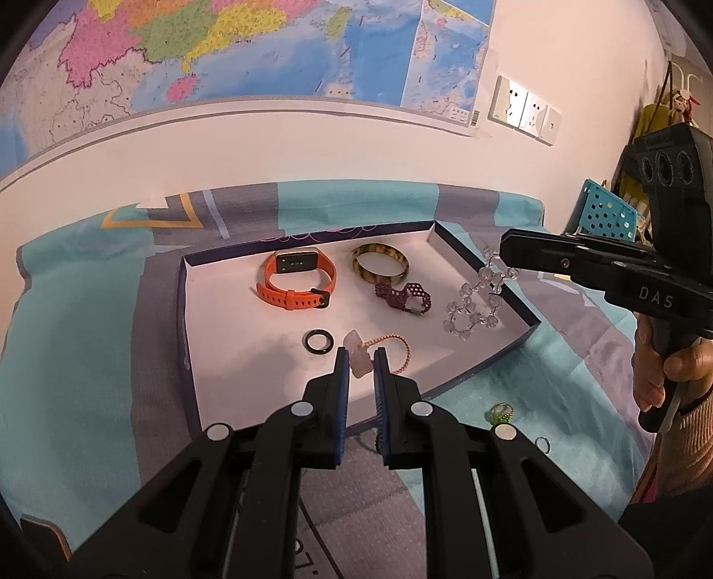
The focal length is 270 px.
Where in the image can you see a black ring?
(318, 342)

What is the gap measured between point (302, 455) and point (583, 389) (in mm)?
301

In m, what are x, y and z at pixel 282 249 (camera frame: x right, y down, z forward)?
(-0.075, -0.038, 0.262)

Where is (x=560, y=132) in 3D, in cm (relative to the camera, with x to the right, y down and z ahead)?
(48.7, -37.3, 44.5)

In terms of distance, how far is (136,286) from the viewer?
209 millimetres

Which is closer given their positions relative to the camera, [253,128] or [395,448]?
[395,448]

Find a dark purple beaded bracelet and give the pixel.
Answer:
[403,299]

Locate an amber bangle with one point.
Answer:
(379, 267)

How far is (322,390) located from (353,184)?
0.321m

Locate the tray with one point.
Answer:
[186,320]

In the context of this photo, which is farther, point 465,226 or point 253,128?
point 465,226

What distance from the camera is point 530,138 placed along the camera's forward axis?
433 mm

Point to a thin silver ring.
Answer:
(541, 442)

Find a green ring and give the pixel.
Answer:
(501, 412)

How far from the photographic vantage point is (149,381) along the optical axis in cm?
15.1

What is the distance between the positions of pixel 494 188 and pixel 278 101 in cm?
43.8

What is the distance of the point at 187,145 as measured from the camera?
0.791ft

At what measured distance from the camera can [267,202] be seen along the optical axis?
0.315 m

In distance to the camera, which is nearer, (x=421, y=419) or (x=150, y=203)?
(x=421, y=419)

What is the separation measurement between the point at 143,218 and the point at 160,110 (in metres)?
0.132

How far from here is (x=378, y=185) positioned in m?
0.375

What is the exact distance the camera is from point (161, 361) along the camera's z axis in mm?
165

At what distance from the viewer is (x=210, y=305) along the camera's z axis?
0.215 metres
